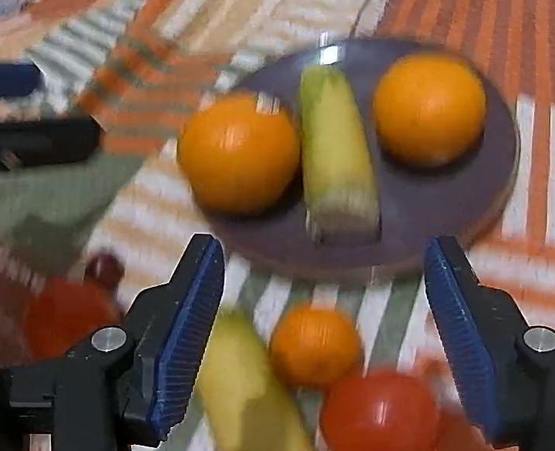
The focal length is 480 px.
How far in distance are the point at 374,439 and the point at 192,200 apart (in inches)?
6.89

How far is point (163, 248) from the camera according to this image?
26.3 centimetres

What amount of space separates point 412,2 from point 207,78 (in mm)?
180

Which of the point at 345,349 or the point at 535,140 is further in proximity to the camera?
the point at 535,140

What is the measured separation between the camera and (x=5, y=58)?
1.243 feet

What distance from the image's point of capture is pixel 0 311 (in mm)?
250

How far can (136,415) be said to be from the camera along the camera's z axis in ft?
0.230

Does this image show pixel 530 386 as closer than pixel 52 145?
Yes

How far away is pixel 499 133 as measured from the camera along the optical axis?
0.244 meters

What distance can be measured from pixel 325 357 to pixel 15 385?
13.1cm

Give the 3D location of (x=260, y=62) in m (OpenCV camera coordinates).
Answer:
(-0.014, -0.121, 0.341)

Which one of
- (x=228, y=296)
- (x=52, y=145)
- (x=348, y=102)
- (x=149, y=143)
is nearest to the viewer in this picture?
(x=52, y=145)

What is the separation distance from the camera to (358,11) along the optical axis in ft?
1.175

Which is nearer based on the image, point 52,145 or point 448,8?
point 52,145

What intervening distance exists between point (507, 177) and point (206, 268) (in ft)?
0.588

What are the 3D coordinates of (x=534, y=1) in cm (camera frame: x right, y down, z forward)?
(22.3, -18.8, 33.6)

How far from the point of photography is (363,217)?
0.224m

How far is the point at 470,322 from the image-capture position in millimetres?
85

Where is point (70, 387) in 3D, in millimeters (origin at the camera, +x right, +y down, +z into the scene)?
(-34, 28, 70)

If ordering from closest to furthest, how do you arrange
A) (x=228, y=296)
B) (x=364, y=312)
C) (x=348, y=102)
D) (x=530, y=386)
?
1. (x=530, y=386)
2. (x=364, y=312)
3. (x=228, y=296)
4. (x=348, y=102)

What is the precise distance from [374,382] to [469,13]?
309mm

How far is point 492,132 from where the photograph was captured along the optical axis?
24.7 cm

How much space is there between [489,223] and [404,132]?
0.066 meters
